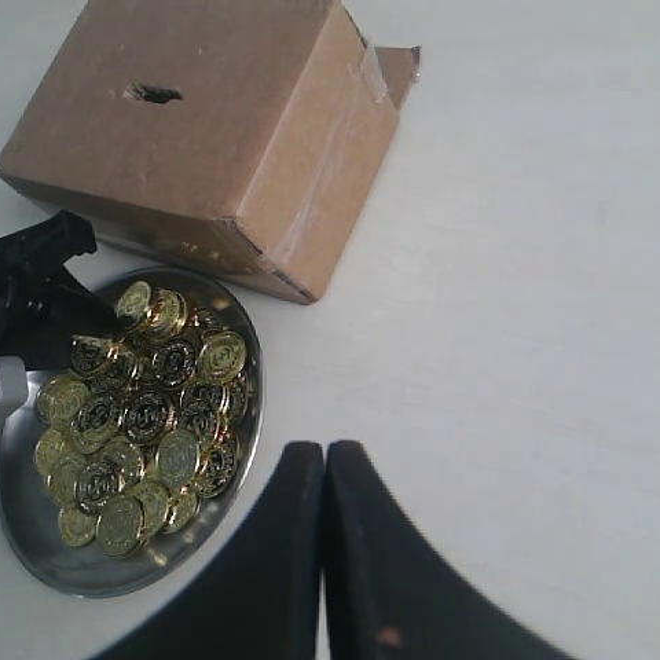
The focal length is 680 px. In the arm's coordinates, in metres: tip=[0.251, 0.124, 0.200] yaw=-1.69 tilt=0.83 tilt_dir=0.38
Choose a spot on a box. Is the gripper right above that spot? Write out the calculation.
Box: pixel (217, 131)
Where the gripper would land: (542, 530)
Offset right in the image ≈ -0.128 m
Offset up in the image ≈ 0.192 m
Image right, in the arm's axes = (cos(yaw), sin(yaw)) = (cos(-1.69), sin(-1.69)) = (-0.119, -0.993)
Image up, in the arm's axes = (-sin(yaw), cos(yaw)) = (0.993, -0.119)
Move = offset right × image right + offset up × image up = -0.128 × (-0.119, -0.993) + 0.192 × (0.993, -0.119) = (0.206, 0.104) m
Goal = tip + move = (0.251, 0.124) + (0.206, 0.104) = (0.457, 0.228) m
Length of the move = √(0.206² + 0.104²) = 0.231 m
Lined up (within 0.02 m)? 0.231 ≥ 0.02, so no
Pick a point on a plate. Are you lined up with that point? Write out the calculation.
Plate: pixel (80, 571)
Where the gripper would land: (542, 530)
Offset right in the image ≈ -0.266 m
Offset up in the image ≈ -0.023 m
Image right, in the arm's axes = (cos(yaw), sin(yaw)) = (cos(-1.69), sin(-1.69)) = (-0.119, -0.993)
Image up, in the arm's axes = (-sin(yaw), cos(yaw)) = (0.993, -0.119)
Move = offset right × image right + offset up × image up = -0.266 × (-0.119, -0.993) + (-0.023) × (0.993, -0.119) = (0.009, 0.267) m
Goal = tip + move = (0.251, 0.124) + (0.009, 0.267) = (0.260, 0.391) m
Length of the move = √(0.009² + 0.267²) = 0.267 m
Lined up (within 0.02 m)? 0.267 ≥ 0.02, so no
